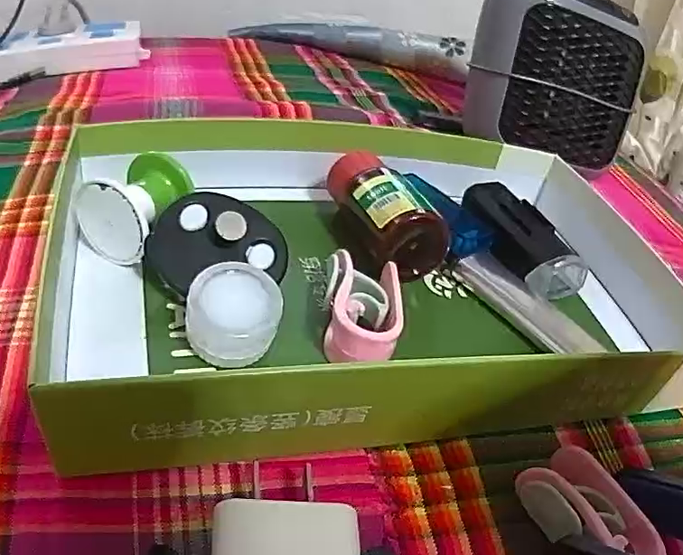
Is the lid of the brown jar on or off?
The jar's red lid is on.
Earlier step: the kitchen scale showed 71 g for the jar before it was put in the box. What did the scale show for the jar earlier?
The scale showed 71 g for the jar.
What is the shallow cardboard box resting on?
The box is resting on a colourful plaid cloth.
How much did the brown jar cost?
I can't tell the jar's price from this photo.
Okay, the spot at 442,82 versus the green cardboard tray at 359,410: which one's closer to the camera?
green cardboard tray at 359,410
